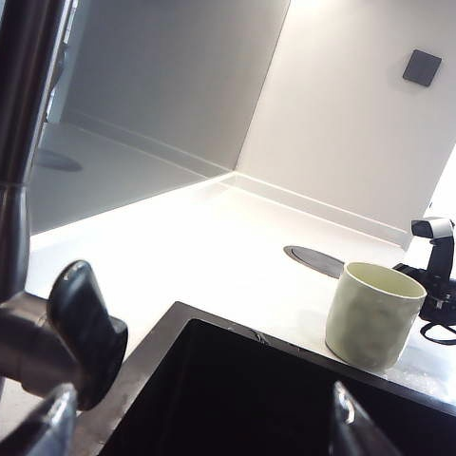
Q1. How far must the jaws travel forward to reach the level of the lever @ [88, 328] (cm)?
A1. 5.3 centimeters.

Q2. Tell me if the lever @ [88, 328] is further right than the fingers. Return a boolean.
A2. False

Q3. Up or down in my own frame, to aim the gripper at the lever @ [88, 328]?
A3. Down.

